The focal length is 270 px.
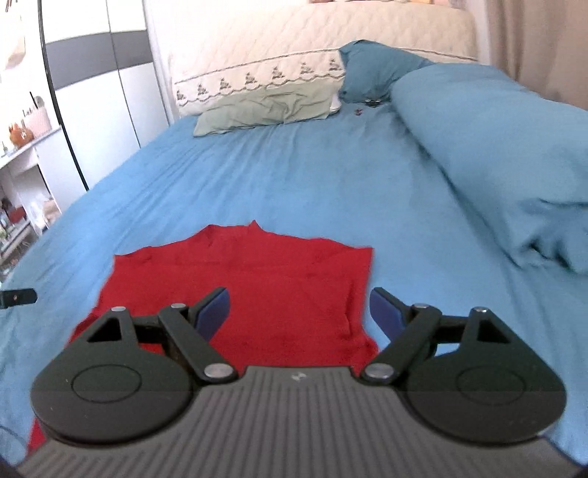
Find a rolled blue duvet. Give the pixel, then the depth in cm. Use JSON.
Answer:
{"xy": [496, 147], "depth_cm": 33.7}

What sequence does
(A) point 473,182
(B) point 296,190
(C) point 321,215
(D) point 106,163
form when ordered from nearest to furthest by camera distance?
(A) point 473,182
(C) point 321,215
(B) point 296,190
(D) point 106,163

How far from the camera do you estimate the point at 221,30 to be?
3.925 ft

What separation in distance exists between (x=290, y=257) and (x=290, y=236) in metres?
0.062

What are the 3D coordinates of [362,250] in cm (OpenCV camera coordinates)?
(8.9, 2.1, 39.4)

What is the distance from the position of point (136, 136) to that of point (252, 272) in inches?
57.55

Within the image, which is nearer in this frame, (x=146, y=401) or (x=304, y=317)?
(x=146, y=401)

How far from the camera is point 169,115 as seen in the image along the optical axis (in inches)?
63.70

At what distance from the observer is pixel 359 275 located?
0.364 meters

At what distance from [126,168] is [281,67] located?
92.3cm

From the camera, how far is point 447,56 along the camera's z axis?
1.056 metres

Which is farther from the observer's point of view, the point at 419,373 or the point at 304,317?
the point at 304,317

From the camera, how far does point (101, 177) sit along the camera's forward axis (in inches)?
43.85

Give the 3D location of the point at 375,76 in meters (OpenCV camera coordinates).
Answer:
(0.343, -0.730, 1.075)

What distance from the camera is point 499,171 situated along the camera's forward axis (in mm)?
315

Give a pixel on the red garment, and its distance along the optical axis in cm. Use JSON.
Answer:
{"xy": [265, 279], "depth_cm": 38.9}

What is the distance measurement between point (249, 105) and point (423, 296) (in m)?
1.057

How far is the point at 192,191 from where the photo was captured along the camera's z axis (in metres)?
0.698

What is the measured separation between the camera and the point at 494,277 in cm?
30.7
